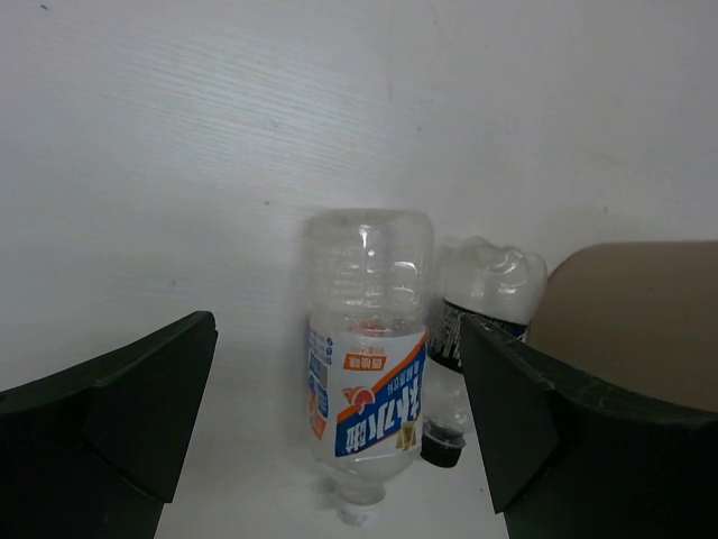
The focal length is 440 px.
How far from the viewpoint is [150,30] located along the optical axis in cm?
24.9

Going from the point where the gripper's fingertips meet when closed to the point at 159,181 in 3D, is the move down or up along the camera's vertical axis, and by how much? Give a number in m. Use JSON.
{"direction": "up", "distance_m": 0.071}

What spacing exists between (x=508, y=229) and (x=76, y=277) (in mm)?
295

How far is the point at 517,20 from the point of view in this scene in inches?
12.81

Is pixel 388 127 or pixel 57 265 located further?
pixel 388 127

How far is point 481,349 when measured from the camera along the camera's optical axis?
0.123m

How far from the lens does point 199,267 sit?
270 millimetres

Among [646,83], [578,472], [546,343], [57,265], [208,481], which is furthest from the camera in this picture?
[646,83]

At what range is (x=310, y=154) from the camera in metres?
0.285

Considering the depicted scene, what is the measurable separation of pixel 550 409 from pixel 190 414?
99mm

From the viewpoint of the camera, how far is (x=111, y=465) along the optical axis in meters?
0.088

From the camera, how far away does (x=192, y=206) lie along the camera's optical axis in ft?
0.870

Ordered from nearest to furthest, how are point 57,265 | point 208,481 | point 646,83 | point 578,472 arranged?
point 578,472 < point 57,265 < point 208,481 < point 646,83

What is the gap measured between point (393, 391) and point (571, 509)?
0.175m

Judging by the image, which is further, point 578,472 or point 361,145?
point 361,145

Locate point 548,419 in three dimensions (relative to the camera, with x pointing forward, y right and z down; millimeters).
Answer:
(81, 37, 27)

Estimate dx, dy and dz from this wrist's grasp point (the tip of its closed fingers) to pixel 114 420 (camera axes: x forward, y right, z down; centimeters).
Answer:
(-6.0, -4.3, 1.3)

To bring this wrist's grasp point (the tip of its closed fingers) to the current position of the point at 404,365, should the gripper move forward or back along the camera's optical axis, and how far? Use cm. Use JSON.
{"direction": "forward", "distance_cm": 9.9}

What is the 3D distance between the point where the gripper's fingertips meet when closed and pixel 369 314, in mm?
103

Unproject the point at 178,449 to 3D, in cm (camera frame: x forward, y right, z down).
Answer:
(12.2, -4.8, 4.9)

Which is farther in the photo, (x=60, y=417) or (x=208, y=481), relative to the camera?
(x=208, y=481)

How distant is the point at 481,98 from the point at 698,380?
22.3cm

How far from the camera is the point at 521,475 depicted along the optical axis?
0.095m

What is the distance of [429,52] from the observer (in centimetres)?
30.5

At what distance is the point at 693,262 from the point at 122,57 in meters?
0.350

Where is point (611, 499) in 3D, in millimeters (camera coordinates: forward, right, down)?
(64, 39, 33)

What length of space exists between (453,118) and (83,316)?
10.77 inches
